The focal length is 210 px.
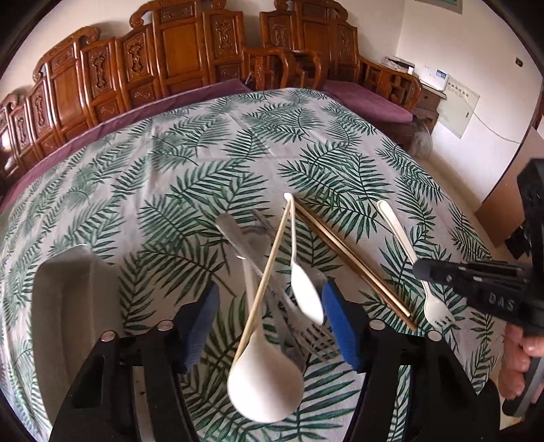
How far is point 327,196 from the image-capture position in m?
0.273

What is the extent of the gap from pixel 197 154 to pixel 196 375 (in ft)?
1.041

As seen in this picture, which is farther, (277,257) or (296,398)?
(277,257)

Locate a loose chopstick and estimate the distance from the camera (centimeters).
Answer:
(268,272), 19.1 centimeters

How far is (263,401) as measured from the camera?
0.350 ft

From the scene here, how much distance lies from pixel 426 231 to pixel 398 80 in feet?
3.858

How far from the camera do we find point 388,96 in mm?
944

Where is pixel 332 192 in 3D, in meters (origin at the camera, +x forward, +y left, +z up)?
(0.278, -0.084, 0.054)

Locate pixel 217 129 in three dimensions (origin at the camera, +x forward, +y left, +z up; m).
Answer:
(0.372, 0.108, 0.204)

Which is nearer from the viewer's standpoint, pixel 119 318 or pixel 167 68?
pixel 119 318

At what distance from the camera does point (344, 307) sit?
9.1 cm

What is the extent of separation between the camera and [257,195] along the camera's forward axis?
10.51 inches

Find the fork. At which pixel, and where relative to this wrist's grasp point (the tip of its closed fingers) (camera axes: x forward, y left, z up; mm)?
[401,231], offset (113, -175, 34)

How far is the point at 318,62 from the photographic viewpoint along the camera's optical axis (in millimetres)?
551

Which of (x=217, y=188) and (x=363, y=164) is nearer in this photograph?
(x=217, y=188)

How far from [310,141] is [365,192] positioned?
0.144 meters

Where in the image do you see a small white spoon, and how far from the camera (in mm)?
(304, 292), 177 mm

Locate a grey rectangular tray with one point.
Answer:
(64, 322)

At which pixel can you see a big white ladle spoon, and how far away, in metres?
[265,384], 0.112 metres

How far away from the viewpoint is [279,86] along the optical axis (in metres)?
0.655

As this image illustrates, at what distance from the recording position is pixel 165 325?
2.90 inches

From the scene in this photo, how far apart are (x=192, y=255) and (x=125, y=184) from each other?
199 mm
